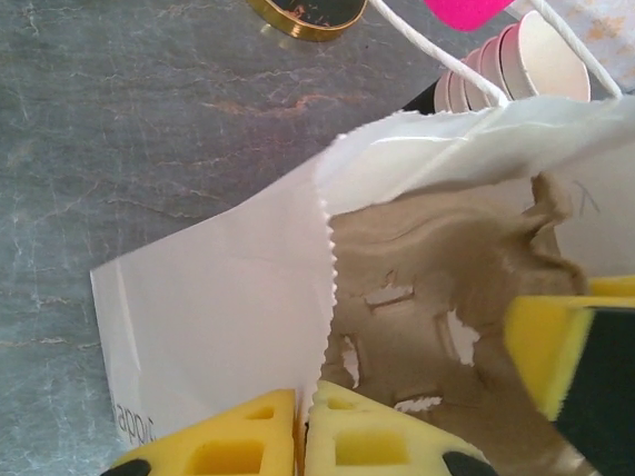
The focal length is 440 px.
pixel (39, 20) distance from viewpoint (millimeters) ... 314
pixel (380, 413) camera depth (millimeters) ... 75
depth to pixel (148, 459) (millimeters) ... 61
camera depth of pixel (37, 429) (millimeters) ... 273
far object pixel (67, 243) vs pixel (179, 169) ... pixel (179, 169)
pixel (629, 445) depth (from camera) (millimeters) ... 107
